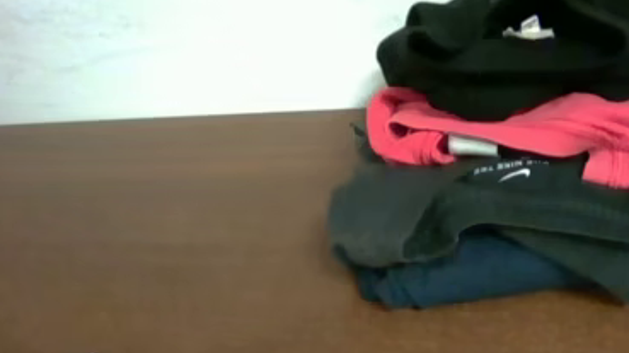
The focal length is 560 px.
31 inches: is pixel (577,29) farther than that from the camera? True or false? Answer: False.
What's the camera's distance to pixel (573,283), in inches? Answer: Roughly 13.1 inches.
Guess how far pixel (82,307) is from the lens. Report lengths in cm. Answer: Roughly 40.5 centimetres.
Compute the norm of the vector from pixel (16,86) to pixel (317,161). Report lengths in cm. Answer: Roughly 44.0 centimetres.
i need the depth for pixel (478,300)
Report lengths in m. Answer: Roughly 0.342 metres.
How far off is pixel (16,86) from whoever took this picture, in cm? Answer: Roughly 73.7 centimetres.
